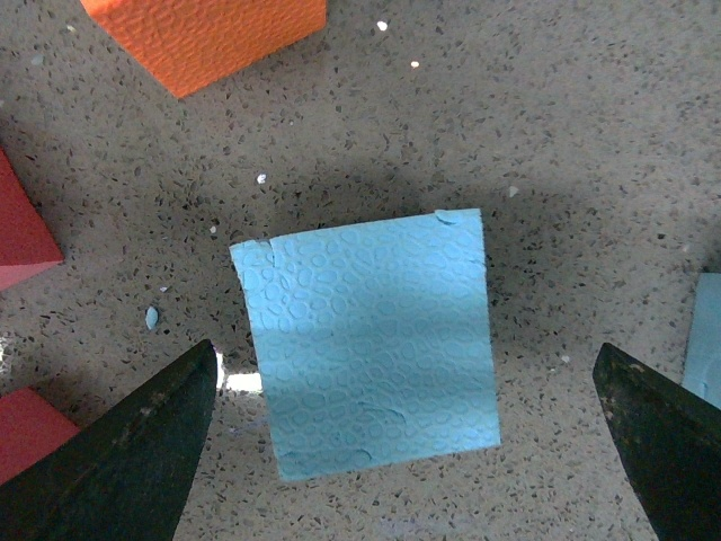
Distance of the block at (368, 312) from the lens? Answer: Roughly 103 mm.
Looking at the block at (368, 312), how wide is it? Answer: Roughly 54 mm.
